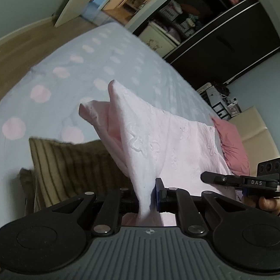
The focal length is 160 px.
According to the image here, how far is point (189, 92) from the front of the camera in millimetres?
1472

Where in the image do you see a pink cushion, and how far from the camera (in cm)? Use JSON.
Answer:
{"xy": [232, 146], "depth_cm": 139.7}

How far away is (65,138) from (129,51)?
0.869 m

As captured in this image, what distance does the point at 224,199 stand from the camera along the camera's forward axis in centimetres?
8.2

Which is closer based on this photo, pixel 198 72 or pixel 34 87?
pixel 34 87

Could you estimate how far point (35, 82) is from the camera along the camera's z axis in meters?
0.403

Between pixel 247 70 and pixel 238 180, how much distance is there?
2.941 m

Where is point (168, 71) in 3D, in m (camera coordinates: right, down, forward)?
(0.259, -0.637, 1.373)

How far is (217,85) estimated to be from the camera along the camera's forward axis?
2292 mm

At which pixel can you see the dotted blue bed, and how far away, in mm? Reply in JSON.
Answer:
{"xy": [67, 71], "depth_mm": 523}

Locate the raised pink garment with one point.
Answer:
[155, 138]

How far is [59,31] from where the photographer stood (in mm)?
1295

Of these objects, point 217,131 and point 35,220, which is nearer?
point 35,220

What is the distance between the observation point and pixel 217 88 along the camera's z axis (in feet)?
7.392

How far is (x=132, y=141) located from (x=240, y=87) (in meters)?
2.817

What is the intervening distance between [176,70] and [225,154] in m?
1.651

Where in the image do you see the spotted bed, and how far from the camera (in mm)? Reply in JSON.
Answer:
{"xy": [41, 71], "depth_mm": 437}

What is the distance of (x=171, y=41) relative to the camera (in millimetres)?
2161

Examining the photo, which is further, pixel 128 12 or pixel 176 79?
pixel 128 12

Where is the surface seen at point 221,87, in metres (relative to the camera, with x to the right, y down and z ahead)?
(1.326, -0.871, 2.292)

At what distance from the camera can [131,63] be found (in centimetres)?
92.0
